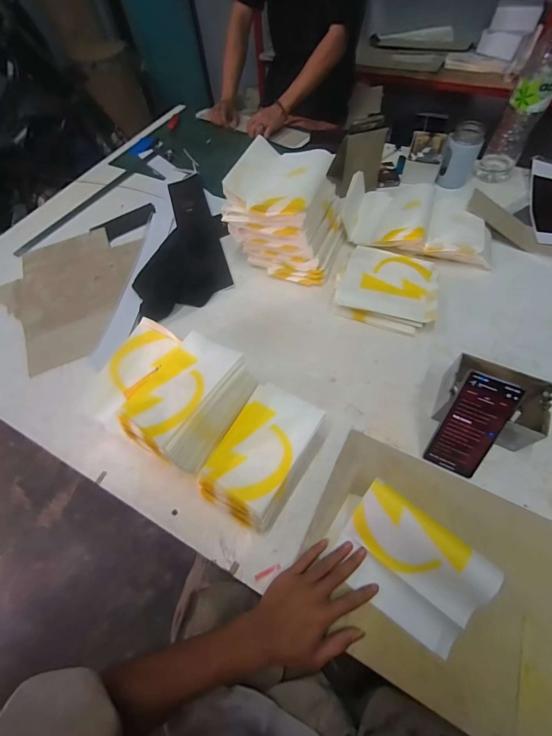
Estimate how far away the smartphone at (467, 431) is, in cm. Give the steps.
Edge pixels: (498, 378), (445, 469)
True span across the line of sight: about 15.9 cm
Span in pixels = sqrt((498 - 445)^2 + (469 - 378)^2) = 105 px
Focal length: about 310 px
Depth = focal length * true span / span in pixels = 310 * 15.9 / 105 = 46.9 cm
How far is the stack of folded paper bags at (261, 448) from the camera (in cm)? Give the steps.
Edge pixels: (304, 400), (232, 516)
True span across the line of sight: about 21.8 cm
Span in pixels = sqrt((304 - 232)^2 + (516 - 400)^2) = 137 px
Depth = focal length * true span / span in pixels = 310 * 21.8 / 137 = 49.3 cm
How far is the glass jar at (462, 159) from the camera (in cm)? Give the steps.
Edge pixels: (474, 121), (445, 188)
True span across the line of sight: about 19.5 cm
Span in pixels = sqrt((474 - 445)^2 + (188 - 121)^2) = 73 px
Depth = focal length * true span / span in pixels = 310 * 19.5 / 73 = 82.8 cm
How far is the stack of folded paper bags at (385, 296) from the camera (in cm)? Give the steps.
Edge pixels: (336, 275), (437, 304)
True span across the line of sight: about 22.9 cm
Span in pixels = sqrt((437 - 336)^2 + (304 - 275)^2) = 105 px
Depth = focal length * true span / span in pixels = 310 * 22.9 / 105 = 67.6 cm
